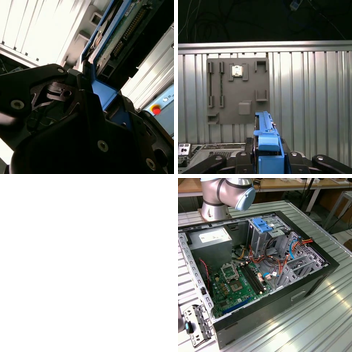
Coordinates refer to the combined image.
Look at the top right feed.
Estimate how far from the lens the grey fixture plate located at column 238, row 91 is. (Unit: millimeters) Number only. 471
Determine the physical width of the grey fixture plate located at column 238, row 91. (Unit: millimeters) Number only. 200
